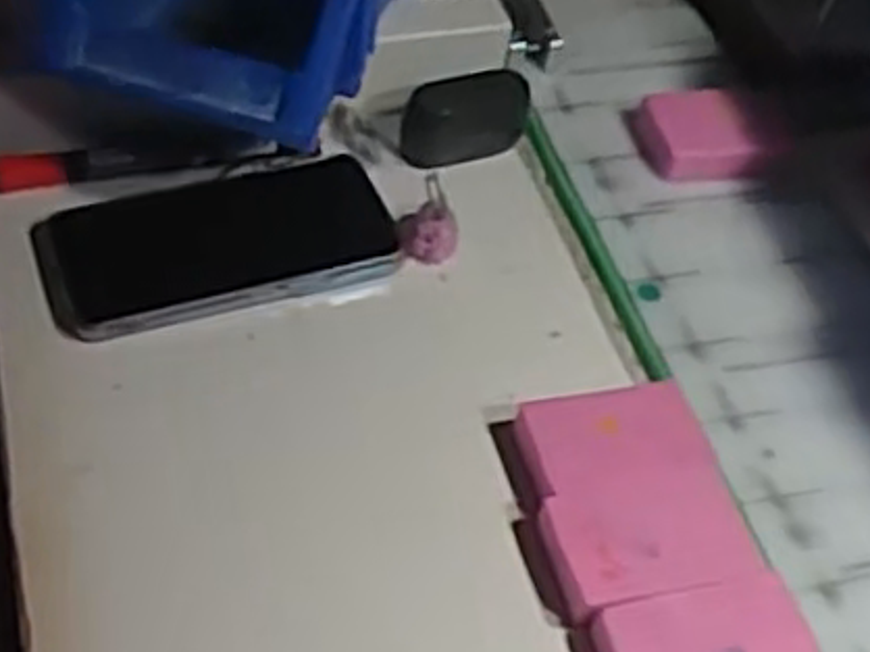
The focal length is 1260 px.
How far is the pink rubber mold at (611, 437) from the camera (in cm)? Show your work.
Endpoints: (505, 463), (702, 427)
Actual size ≈ 7.7 cm
Size in the image = √((702 − 505)² + (463 − 427)²) = 200 px
Depth = focal length × actual size ÷ size in the image = 1260 × 7.7 ÷ 200 = 48.5 cm
